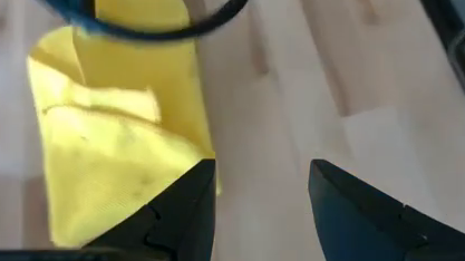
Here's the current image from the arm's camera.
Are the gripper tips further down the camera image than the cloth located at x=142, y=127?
Yes.
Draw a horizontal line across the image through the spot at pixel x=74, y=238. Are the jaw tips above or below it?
Above.
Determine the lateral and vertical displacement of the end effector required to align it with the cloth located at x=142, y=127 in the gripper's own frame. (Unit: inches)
3.2 in left and 1.8 in down.
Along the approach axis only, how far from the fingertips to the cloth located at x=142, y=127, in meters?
0.156 m.
